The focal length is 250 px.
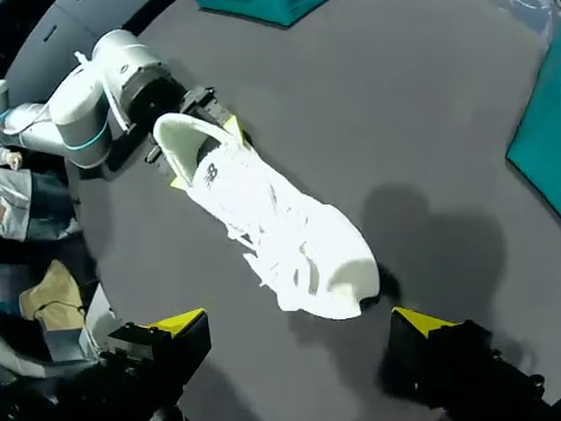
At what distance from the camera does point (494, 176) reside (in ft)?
0.719

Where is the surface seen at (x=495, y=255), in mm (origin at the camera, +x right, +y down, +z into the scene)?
(240, 48, 205)

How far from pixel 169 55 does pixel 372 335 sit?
69.0cm

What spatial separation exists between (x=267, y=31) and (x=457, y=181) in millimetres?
408

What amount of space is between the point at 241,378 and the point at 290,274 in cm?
19.4

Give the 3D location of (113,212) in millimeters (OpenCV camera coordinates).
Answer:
(-341, -1, 434)

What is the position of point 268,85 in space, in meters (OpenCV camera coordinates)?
(-0.021, -0.192, 0.355)

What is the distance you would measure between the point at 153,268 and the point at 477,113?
525 mm

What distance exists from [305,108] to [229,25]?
32.7 centimetres

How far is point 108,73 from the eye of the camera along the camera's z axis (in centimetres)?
29.5

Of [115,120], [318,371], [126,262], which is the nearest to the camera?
[318,371]

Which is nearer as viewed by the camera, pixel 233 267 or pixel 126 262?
pixel 233 267

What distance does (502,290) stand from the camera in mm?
192

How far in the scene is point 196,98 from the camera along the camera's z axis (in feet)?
0.975

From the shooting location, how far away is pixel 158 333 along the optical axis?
2.96 inches

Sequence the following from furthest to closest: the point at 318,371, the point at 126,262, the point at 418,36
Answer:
the point at 126,262, the point at 418,36, the point at 318,371

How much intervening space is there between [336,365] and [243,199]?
211mm

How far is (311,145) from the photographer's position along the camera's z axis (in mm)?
309

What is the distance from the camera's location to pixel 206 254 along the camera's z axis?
33.3cm

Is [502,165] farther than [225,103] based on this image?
No

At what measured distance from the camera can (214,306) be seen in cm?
31.3

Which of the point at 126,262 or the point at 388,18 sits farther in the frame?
the point at 126,262

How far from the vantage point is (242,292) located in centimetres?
30.3
